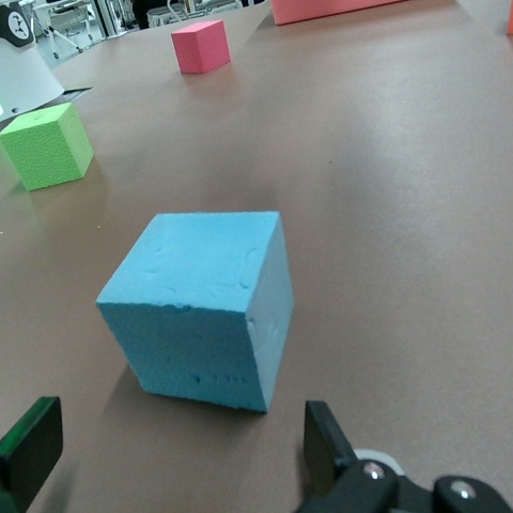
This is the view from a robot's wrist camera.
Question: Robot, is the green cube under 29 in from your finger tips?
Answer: yep

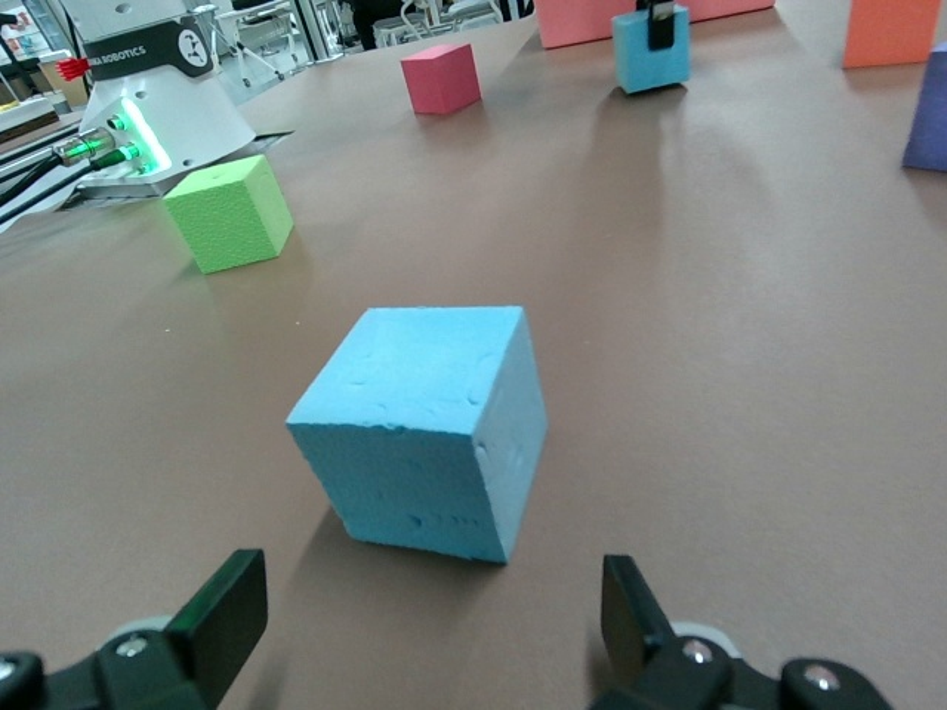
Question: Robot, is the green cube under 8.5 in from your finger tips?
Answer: nope

